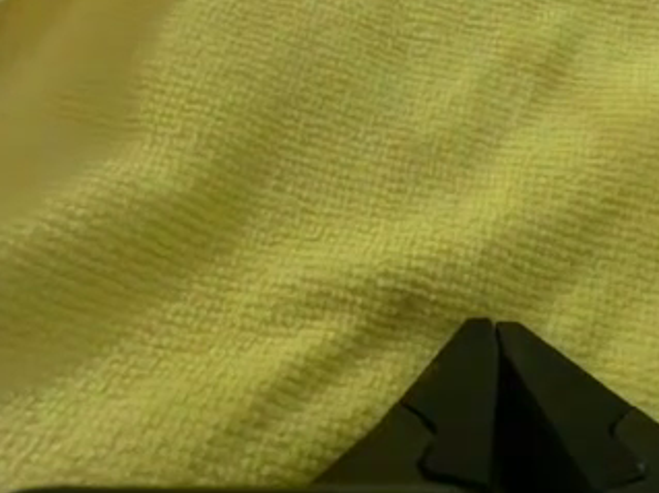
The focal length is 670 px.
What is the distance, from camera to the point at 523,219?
0.112 m

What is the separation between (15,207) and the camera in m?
0.124

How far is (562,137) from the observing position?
12.0 cm

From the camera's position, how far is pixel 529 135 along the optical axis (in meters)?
0.122

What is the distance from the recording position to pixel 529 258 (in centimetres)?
11.1

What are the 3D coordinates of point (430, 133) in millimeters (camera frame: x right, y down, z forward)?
(19, -21, 125)

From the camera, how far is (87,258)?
119mm

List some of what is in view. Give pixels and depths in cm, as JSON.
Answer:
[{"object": "yellow weave", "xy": [459, 130], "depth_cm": 12.5}]

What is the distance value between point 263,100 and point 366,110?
0.064 feet

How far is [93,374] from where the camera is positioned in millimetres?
114

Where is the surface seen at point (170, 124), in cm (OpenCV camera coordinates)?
(-2.9, -2.3, 12.9)

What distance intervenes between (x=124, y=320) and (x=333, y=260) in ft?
0.117

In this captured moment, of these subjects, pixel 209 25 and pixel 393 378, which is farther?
pixel 209 25

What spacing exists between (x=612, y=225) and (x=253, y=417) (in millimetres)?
68

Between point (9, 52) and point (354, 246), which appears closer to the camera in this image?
point (354, 246)

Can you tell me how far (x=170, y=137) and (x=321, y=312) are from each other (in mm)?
44

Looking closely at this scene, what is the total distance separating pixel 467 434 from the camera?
0.214 feet

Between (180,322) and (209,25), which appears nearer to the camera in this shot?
(180,322)
